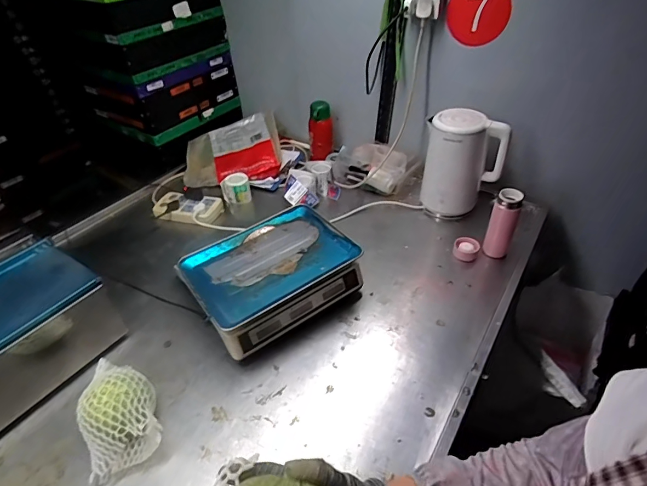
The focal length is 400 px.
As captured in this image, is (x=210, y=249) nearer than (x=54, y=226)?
Yes

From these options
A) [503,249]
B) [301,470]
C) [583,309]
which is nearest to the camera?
[301,470]

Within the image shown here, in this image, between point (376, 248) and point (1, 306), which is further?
point (376, 248)

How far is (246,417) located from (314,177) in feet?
2.300

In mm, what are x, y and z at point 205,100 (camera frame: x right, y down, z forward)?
(-419, -506, 1413)

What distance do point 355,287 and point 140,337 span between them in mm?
462

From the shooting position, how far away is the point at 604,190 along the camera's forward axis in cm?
101.8

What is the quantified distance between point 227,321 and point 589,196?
3.165ft

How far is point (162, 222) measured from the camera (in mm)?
1117

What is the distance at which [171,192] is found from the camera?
1181mm

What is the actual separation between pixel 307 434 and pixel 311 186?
69.5 centimetres

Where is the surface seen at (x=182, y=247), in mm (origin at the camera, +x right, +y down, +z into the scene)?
(-369, 12, 1036)

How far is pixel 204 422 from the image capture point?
0.679 meters

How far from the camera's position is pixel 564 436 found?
0.357 meters

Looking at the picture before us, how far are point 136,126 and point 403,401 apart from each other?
3.898 ft

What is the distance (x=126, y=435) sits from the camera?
59.8cm

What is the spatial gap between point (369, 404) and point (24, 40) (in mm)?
1687

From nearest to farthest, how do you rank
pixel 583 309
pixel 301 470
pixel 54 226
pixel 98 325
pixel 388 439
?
pixel 301 470, pixel 388 439, pixel 98 325, pixel 583 309, pixel 54 226

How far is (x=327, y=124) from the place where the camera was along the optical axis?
1.220 m

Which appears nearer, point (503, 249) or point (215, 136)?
point (503, 249)

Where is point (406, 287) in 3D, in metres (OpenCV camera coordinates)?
(0.186, 0.098, 0.888)

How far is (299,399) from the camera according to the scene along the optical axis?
701 millimetres

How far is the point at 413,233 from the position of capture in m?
1.035
